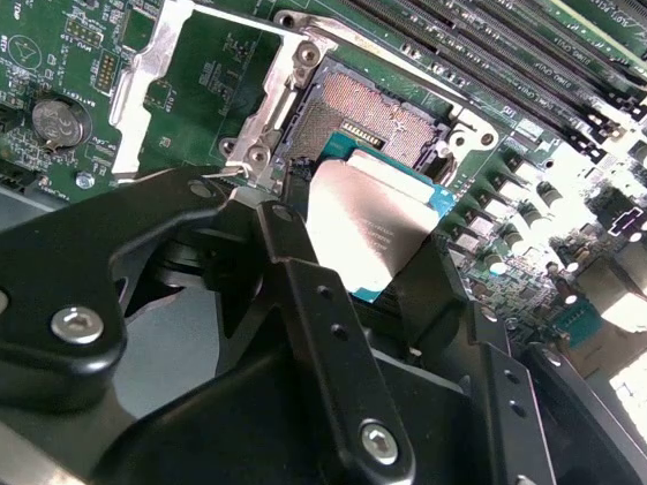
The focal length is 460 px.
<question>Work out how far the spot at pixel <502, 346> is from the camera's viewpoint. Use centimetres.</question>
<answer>10.9</answer>
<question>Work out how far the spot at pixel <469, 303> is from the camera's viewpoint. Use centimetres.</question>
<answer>12.4</answer>
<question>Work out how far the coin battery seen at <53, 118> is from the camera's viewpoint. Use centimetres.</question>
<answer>18.5</answer>
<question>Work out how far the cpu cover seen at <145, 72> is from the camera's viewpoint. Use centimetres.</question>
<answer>12.7</answer>
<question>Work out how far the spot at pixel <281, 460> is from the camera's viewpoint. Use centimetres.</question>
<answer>6.1</answer>
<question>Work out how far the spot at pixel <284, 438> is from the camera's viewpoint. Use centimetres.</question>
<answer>6.4</answer>
